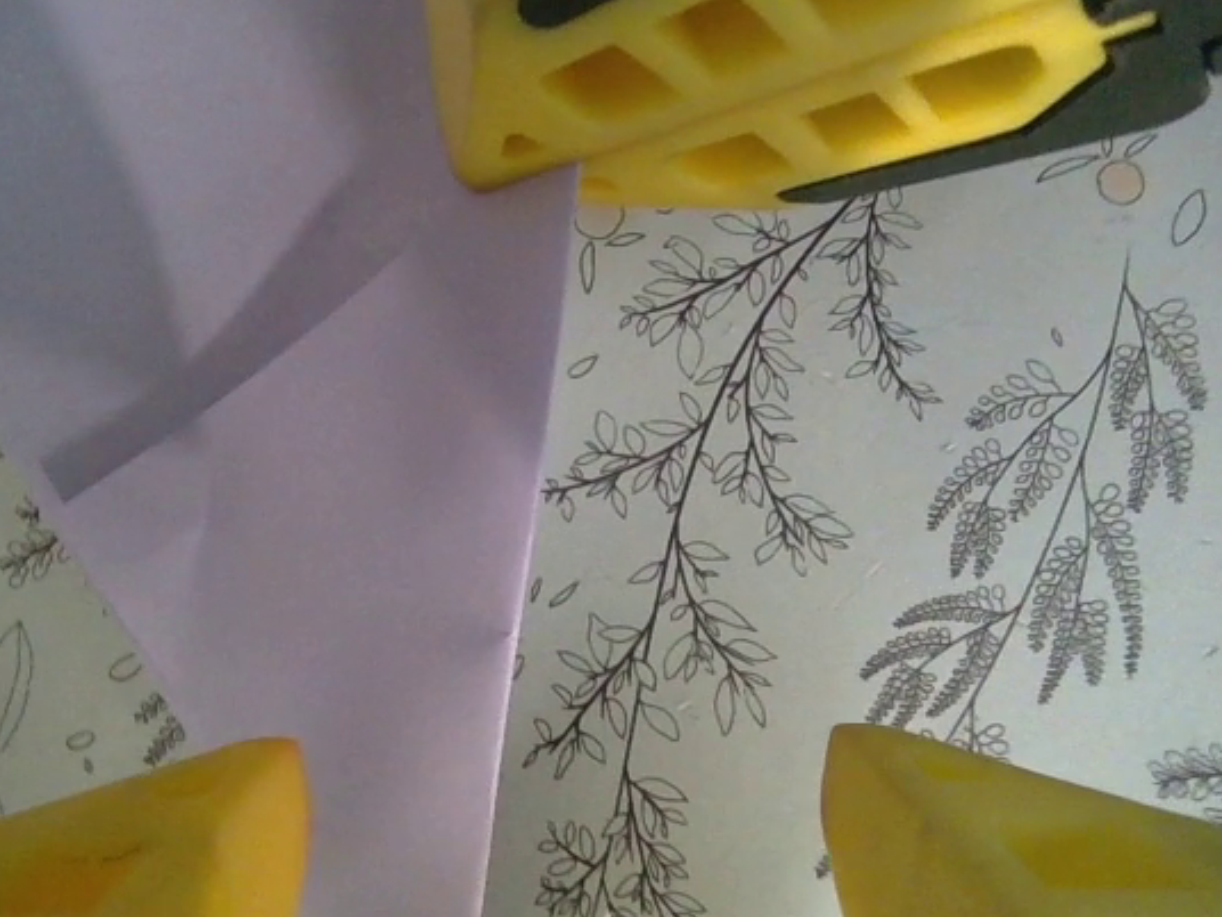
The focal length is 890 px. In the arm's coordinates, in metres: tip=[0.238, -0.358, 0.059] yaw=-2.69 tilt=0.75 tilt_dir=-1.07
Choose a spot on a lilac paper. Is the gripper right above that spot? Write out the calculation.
Lilac paper: at (101, 124)
Spot straight below the gripper: (578, 760)
Error right in the image: about -0.077 m
Error up in the image: about 0.103 m
Image right, in the arm's axes = (cos(yaw), sin(yaw)) = (cos(-2.69), sin(-2.69)) = (-0.900, -0.436)
Image up, in the arm's axes = (-sin(yaw), cos(yaw)) = (0.436, -0.900)
Move = error right * image right + error up * image up = -0.077 * (-0.900, -0.436) + 0.103 * (0.436, -0.900) = (0.114, -0.059) m
New position = tip + move = (0.238, -0.358) + (0.114, -0.059) = (0.352, -0.417) m
Length of the move = sqrt(0.114^2 + (-0.059)^2) = 0.128 m
Lined up (within 0.02 m)? 0.128 >= 0.02, so no
